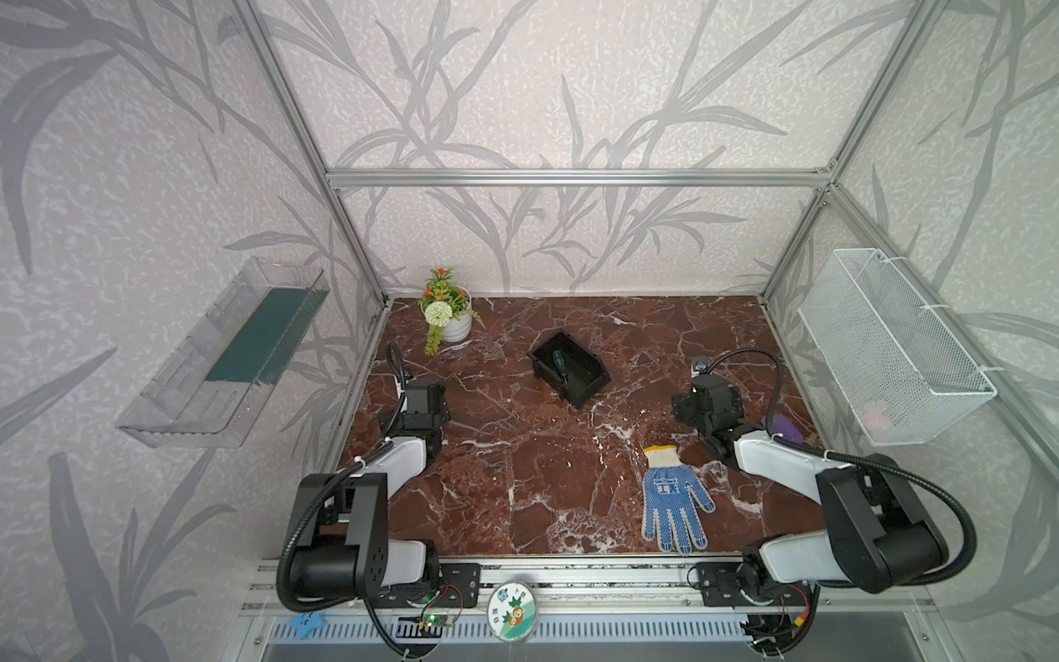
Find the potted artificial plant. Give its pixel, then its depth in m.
(445, 305), 0.990 m
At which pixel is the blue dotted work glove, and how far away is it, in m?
(671, 490), 0.863 m
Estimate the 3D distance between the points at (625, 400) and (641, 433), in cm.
9.4
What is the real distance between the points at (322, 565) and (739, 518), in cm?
75.6
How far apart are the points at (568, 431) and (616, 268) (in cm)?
52.1
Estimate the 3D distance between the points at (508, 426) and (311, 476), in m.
0.525
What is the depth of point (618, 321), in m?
1.181
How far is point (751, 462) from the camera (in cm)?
63.0
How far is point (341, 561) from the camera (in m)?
0.427
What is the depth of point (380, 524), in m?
0.446
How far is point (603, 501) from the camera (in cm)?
85.7
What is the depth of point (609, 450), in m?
0.927
